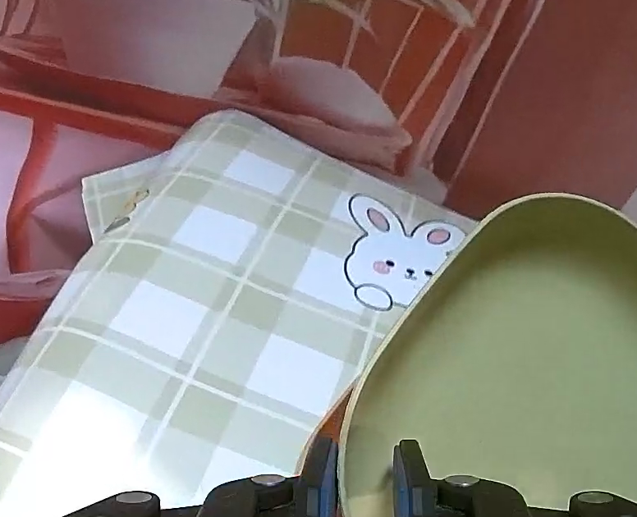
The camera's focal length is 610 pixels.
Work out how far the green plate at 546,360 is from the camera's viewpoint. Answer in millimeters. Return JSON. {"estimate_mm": 190}
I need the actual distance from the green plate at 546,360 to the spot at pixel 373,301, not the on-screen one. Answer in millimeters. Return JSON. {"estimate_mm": 132}
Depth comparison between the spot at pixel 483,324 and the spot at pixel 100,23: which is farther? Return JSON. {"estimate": "spot at pixel 100,23"}
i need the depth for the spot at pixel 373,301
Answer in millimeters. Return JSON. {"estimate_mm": 312}
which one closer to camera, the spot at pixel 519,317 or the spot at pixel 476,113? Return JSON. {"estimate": "spot at pixel 519,317"}
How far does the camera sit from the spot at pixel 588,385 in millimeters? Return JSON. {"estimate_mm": 190}
